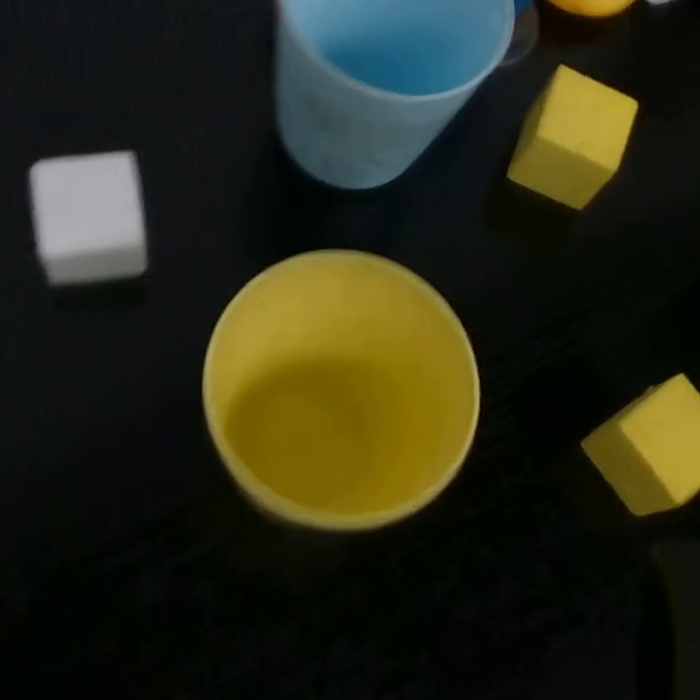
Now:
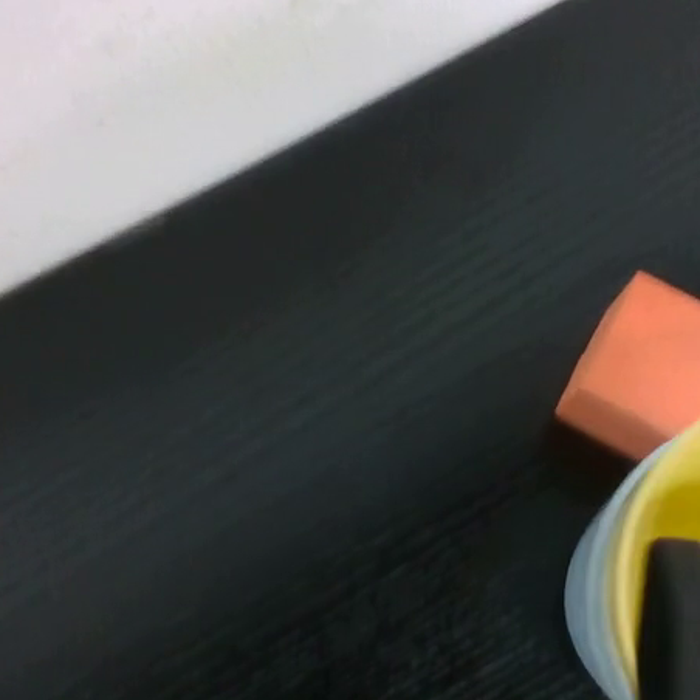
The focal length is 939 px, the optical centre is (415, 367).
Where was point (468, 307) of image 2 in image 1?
out of view
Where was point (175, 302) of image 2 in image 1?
out of view
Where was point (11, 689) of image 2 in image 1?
out of view
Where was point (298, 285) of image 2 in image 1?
out of view
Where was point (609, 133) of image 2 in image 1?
out of view
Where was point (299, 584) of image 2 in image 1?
[73, 123]
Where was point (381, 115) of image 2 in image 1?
out of view
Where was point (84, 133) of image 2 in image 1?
out of view
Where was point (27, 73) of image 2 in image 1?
out of view
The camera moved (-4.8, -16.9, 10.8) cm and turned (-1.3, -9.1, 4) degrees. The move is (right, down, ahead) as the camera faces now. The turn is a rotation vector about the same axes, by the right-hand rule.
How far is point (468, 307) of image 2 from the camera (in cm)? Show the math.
Match in image 1: out of view, so can't triangulate
Depth ≈ 32.6 cm
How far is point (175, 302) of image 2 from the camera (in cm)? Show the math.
Match in image 1: out of view, so can't triangulate
Depth ≈ 32.2 cm
